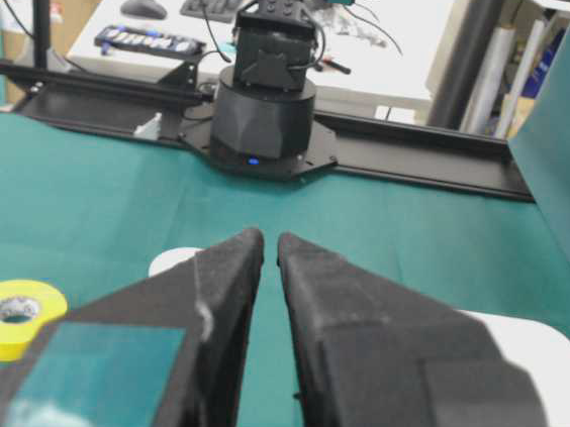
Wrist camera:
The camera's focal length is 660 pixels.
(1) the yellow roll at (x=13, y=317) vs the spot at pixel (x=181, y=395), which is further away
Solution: Out of the yellow roll at (x=13, y=317) and the spot at pixel (x=181, y=395), the one further from the camera is the yellow roll at (x=13, y=317).
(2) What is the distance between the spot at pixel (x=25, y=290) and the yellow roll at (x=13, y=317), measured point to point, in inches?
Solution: The estimated distance from the yellow roll at (x=13, y=317) to the spot at pixel (x=25, y=290) is 0.9 inches.
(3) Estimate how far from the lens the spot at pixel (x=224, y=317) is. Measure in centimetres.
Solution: The spot at pixel (x=224, y=317) is at a depth of 10.4 centimetres.
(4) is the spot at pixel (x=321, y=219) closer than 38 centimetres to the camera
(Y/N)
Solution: N.
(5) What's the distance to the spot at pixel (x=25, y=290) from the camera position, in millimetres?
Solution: The camera is separated from the spot at pixel (x=25, y=290) by 531 millimetres.
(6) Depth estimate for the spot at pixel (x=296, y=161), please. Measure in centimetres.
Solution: The camera sees the spot at pixel (x=296, y=161) at a depth of 81.4 centimetres.
